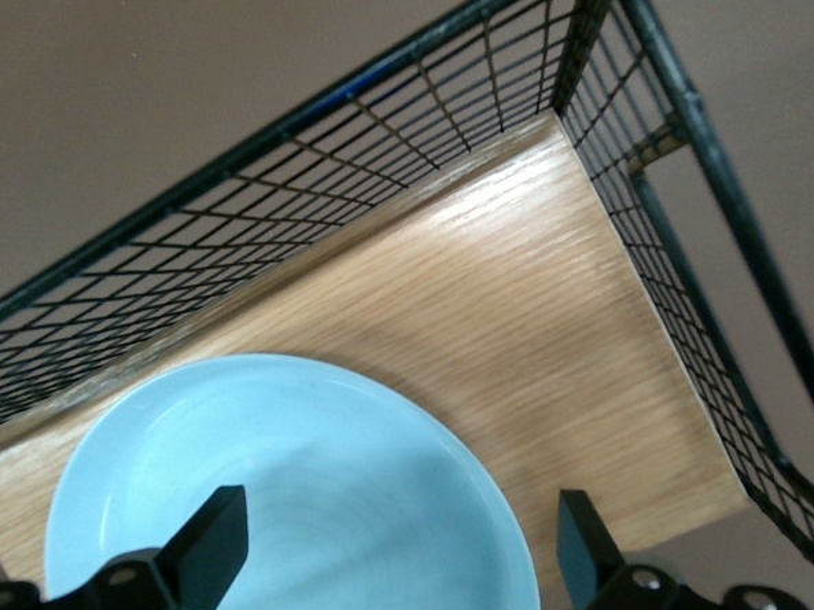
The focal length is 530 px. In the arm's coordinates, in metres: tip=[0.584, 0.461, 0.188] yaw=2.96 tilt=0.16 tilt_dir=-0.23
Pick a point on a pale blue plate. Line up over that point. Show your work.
Pale blue plate: at (386, 535)
Going straight down, the gripper lands at: (422, 471)
Offset right in the image ~ -0.015 m
Offset up in the image ~ -0.026 m
Image right, in the arm's axes = (cos(yaw), sin(yaw)) = (cos(2.96), sin(2.96)) = (-0.984, 0.181)
Image up, in the arm's axes = (-sin(yaw), cos(yaw)) = (-0.181, -0.984)
Move = offset right * image right + offset up * image up = -0.015 * (-0.984, 0.181) + (-0.026) * (-0.181, -0.984) = (0.019, 0.023) m
New position = tip + move = (0.584, 0.461) + (0.019, 0.023) = (0.603, 0.484) m
Length of the move = sqrt(0.019**2 + 0.023**2) = 0.030 m
Lined up before moving (within 0.02 m)? 0.030 >= 0.02, so no
